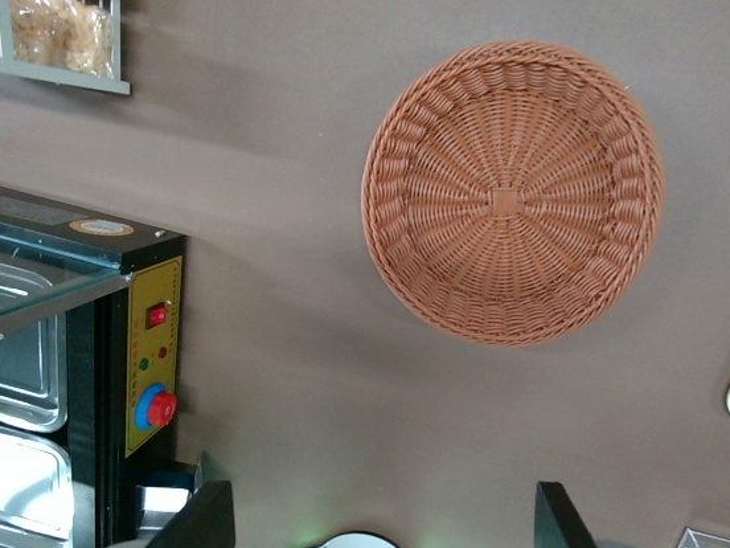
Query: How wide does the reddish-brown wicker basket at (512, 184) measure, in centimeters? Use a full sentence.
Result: From the image, the width of the reddish-brown wicker basket at (512, 184) is estimated at 29.2 centimeters.
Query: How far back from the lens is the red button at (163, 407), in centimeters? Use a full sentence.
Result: The range from the camera to the red button at (163, 407) is 62.2 centimeters.
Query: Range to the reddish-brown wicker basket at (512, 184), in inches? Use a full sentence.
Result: The camera sees the reddish-brown wicker basket at (512, 184) at a depth of 21.3 inches.
